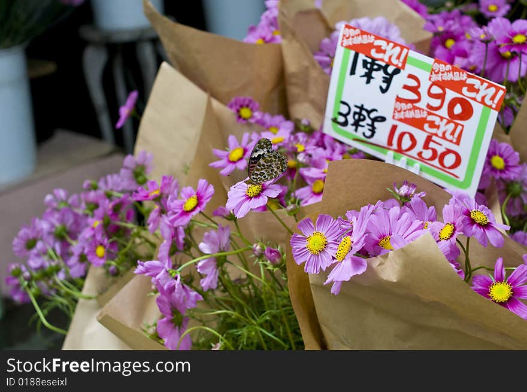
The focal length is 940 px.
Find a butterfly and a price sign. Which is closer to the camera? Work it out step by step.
Butterfly: pixel (265, 163), depth ≈ 93.0 cm
Price sign: pixel (411, 108), depth ≈ 112.1 cm
Depths: 93.0 < 112.1
Answer: butterfly
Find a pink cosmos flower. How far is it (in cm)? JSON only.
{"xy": [349, 251], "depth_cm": 86.2}
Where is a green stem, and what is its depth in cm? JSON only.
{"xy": [213, 255], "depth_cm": 99.4}
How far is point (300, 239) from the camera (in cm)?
89.1
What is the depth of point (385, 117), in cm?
114.9
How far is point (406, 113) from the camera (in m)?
1.131
